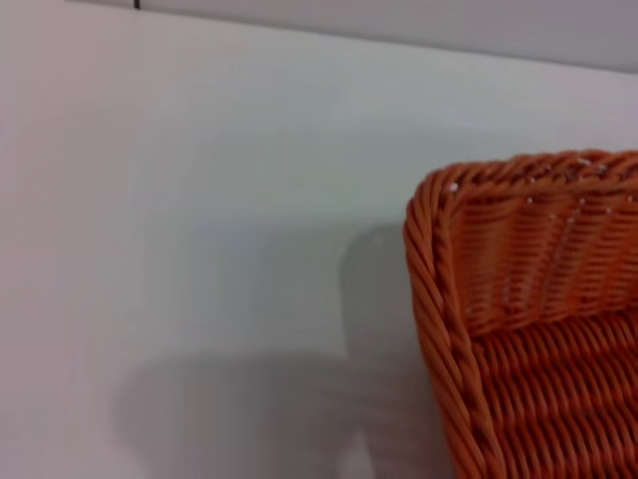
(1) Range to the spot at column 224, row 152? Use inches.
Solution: about 15.4 in
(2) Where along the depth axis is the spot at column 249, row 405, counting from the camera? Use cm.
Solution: about 29.4 cm
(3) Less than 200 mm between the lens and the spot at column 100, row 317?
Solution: no
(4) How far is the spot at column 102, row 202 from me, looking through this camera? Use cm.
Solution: about 35.3 cm
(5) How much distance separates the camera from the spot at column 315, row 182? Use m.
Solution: about 0.387 m
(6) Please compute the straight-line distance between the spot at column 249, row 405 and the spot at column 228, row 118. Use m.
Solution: about 0.202 m
